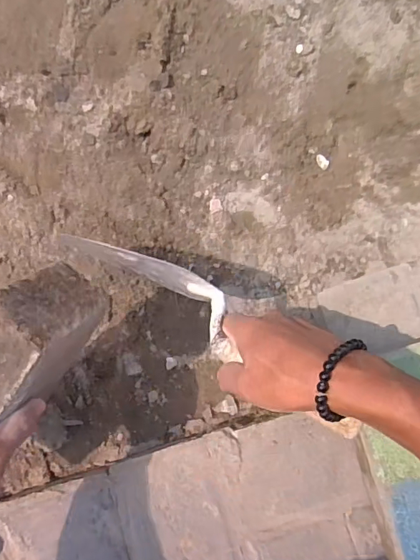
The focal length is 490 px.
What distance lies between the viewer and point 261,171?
0.59 m

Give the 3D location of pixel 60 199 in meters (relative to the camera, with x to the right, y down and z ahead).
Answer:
(-0.162, -0.081, 0.577)

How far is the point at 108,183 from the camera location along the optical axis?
58.4 cm

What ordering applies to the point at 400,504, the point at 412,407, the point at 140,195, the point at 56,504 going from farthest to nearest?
the point at 140,195
the point at 56,504
the point at 400,504
the point at 412,407

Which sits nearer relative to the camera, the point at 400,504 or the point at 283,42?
the point at 400,504

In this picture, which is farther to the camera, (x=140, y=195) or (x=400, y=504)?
(x=140, y=195)

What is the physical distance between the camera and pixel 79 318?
0.36m

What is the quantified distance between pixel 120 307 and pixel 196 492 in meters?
0.21

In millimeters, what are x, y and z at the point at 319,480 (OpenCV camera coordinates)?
(110, 203, 456)

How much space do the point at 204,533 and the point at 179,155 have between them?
41.3cm

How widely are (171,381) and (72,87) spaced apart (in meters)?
0.35

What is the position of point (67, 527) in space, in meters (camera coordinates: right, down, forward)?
(-0.133, 0.237, 0.445)

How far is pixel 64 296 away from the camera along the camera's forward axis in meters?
0.37

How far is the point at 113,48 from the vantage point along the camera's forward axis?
2.024 feet

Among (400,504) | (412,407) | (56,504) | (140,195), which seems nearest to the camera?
(412,407)

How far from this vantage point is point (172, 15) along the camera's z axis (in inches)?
24.59

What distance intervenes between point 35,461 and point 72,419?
58mm

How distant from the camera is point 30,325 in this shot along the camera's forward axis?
0.32 m

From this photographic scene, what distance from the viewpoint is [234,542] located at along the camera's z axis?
44.5 cm

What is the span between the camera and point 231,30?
0.63 meters

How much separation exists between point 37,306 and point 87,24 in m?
0.41

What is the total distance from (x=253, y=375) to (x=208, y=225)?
0.26 meters
